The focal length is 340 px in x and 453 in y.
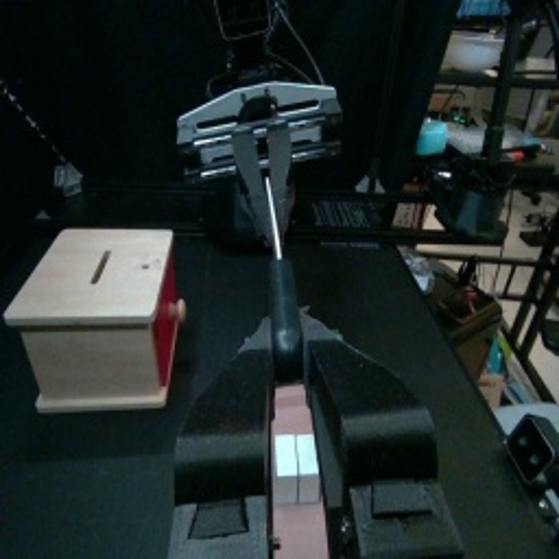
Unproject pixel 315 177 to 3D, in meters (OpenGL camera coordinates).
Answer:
(0.095, 0.210, -0.925)

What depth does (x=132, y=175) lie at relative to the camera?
877mm

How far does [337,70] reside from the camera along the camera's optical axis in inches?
31.44

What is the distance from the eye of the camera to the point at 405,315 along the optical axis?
0.582 meters

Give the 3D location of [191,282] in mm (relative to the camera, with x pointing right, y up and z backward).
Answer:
(-157, -1, -603)

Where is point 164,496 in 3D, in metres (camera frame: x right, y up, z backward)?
(-0.117, -0.163, -0.344)

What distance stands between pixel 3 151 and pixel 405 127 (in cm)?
87.2

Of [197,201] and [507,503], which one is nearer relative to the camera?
[507,503]

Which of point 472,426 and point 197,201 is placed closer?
point 472,426

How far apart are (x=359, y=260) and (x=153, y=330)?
0.438 m

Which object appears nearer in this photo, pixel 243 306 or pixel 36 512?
pixel 36 512

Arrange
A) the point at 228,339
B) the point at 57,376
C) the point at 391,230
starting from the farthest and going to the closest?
the point at 391,230, the point at 228,339, the point at 57,376

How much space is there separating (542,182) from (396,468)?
99.1 centimetres

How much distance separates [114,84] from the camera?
787 millimetres

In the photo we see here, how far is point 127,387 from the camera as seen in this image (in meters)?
0.408

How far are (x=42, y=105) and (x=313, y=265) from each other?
2.200ft

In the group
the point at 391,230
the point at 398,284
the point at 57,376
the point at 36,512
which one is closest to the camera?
the point at 36,512

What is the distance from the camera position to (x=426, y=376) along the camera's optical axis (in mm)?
485

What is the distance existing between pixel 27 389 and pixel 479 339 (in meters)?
1.077

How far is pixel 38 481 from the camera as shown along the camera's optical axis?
0.346 meters

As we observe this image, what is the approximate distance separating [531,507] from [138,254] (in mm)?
502

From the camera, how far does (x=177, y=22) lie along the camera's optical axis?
73.7 centimetres

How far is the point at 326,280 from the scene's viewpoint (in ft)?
2.090
